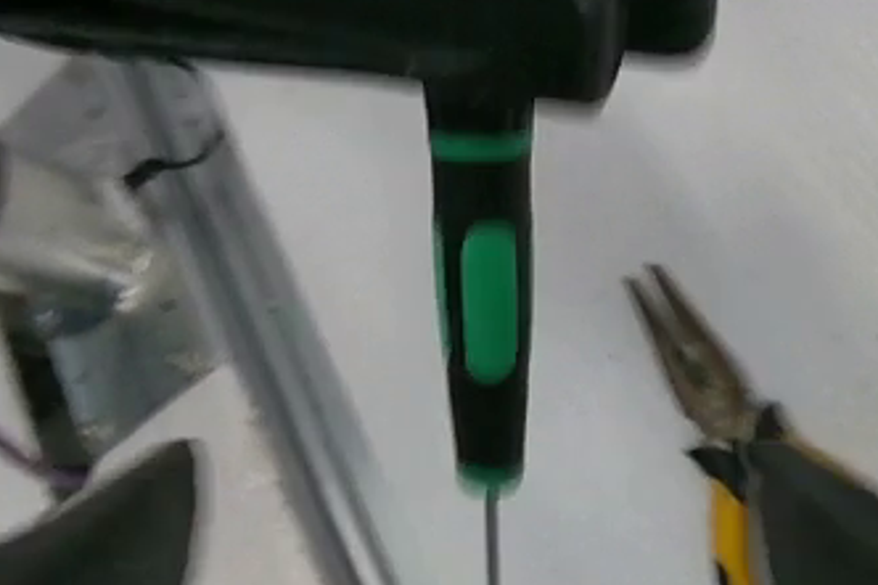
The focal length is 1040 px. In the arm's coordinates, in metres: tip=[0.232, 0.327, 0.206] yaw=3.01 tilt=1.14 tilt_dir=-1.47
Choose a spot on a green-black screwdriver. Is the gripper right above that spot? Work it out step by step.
Green-black screwdriver: at (479, 300)
Spot straight below the gripper: (780, 519)
Gap right in the picture ≈ 0.014 m, after correcting for the viewing angle (in raw pixels, the point is left of the landing spot)
Gap up in the picture ≈ 0.018 m
Picture right, in the arm's axes = (cos(yaw), sin(yaw)) = (cos(3.01), sin(3.01)) = (-0.991, 0.131)
Picture up, in the arm's axes = (-sin(yaw), cos(yaw)) = (-0.131, -0.991)
Move = gap right · picture right + gap up · picture up = 0.014 · (-0.991, 0.131) + 0.018 · (-0.131, -0.991) = (-0.016, -0.016) m
Goal = tip + move = (0.232, 0.327) + (-0.016, -0.016) = (0.216, 0.311) m
Distance to move = √((-0.016)² + (-0.016)²) = 0.023 m
Lined up (within 0.02 m)? 0.023 ≥ 0.02, so no
